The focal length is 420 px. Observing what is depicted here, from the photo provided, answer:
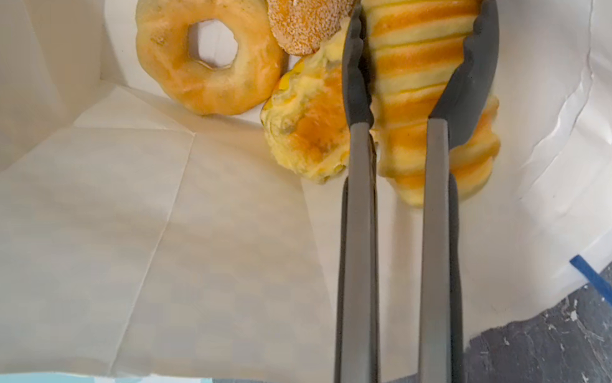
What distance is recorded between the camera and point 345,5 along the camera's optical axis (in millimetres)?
249

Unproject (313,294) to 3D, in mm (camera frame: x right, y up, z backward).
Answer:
(5, -43, -194)

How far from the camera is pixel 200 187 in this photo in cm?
25.4

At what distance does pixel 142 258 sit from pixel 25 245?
39mm

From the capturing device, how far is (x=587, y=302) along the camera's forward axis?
19.8 cm

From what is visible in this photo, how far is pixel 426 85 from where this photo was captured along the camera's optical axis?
144mm

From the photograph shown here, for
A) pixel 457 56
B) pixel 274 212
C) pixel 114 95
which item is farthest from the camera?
pixel 114 95

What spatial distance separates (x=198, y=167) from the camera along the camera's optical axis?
273 millimetres

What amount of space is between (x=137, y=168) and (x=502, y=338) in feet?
0.771

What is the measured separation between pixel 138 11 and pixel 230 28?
0.184 ft

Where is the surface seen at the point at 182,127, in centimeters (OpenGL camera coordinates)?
(-8.0, 4.1, -31.1)

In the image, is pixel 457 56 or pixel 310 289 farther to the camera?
pixel 310 289

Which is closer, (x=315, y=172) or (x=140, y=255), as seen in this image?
(x=140, y=255)

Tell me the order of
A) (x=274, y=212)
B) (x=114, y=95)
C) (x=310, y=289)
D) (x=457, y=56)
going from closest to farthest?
(x=457, y=56) → (x=310, y=289) → (x=274, y=212) → (x=114, y=95)

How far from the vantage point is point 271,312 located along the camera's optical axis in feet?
0.585

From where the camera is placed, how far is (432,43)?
0.146 meters

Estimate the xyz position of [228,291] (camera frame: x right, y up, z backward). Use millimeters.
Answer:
(-29, -39, -184)

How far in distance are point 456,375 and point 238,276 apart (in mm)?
125

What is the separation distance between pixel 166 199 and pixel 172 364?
10.6 cm

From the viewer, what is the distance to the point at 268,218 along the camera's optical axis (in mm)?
241

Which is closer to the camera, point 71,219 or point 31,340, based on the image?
point 31,340

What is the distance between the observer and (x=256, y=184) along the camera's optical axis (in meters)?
0.269

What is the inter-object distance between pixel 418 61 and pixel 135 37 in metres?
0.229
